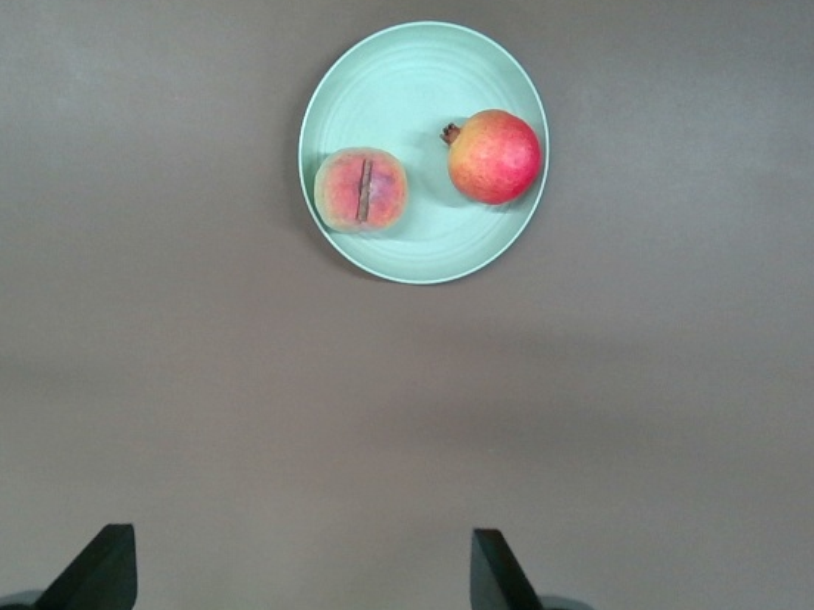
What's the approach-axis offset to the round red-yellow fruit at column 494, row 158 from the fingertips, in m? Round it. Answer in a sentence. Ignoring sideways offset, the round red-yellow fruit at column 494, row 158 is ahead of the fingertips along the approach axis by 0.33 meters.
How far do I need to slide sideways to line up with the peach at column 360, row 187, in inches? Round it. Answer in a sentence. Laterally, the peach at column 360, row 187 lies away from the gripper tips by 1 inch to the right.
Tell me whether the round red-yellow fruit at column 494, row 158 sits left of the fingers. No
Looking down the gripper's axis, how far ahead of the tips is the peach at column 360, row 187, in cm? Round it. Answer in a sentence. Measured along the approach axis, the fingertips are short of the peach at column 360, row 187 by 29 centimeters.
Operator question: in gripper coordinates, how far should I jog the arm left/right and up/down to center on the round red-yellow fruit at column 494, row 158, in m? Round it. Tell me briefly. Shift 0.14 meters right and 0.17 meters up.
